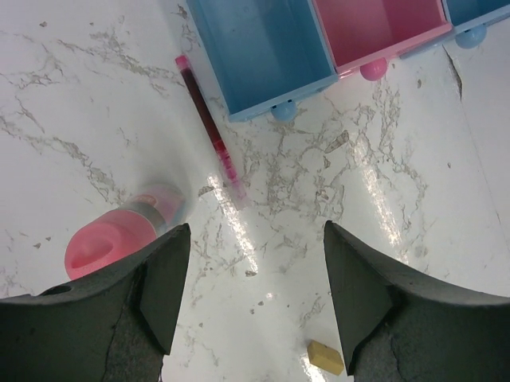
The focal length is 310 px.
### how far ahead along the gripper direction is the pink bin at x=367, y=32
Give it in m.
~0.187 m

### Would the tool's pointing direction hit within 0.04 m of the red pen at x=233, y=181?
no

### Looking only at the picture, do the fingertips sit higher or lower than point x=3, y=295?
higher

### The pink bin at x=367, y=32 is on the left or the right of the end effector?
right

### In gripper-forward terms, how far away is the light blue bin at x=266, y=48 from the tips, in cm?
~17.8 cm

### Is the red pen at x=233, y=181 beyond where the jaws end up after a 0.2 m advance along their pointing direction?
no

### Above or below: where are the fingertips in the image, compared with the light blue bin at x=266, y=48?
below

